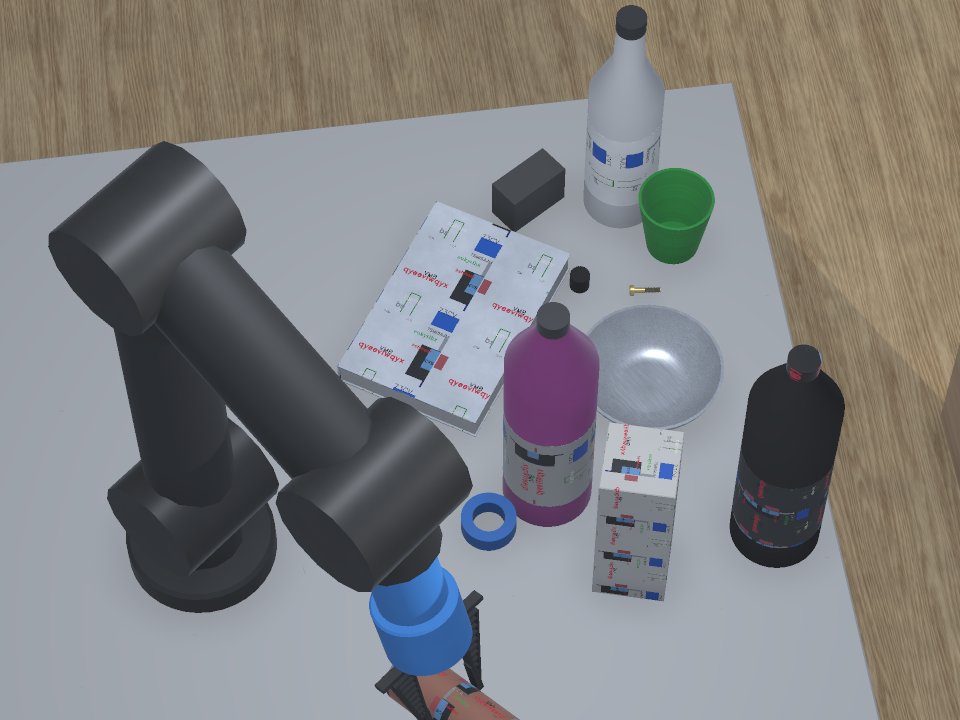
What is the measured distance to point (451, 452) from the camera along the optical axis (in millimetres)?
2297

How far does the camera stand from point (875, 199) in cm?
396.1

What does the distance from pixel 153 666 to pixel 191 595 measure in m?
0.076

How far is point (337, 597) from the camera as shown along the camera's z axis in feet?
8.983

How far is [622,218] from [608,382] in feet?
0.635

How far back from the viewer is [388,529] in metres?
2.269

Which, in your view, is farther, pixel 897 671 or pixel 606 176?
pixel 897 671

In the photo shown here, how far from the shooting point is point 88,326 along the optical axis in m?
2.904

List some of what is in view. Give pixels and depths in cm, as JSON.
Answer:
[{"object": "box", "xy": [636, 510], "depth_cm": 259.3}, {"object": "bottle", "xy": [786, 460], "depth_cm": 258.0}]

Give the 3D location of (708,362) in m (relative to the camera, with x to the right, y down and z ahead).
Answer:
(0.229, 0.003, 2.850)

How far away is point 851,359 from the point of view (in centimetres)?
382.1

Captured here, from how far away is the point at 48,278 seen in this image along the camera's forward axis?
2.935 metres

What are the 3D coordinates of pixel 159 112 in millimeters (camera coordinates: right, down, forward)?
(-456, -352, 4044)

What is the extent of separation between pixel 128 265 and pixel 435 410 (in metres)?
0.639

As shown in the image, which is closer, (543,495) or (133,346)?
(133,346)

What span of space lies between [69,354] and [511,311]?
45.1 centimetres

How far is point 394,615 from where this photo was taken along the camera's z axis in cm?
240.1

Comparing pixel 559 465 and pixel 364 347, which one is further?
pixel 364 347
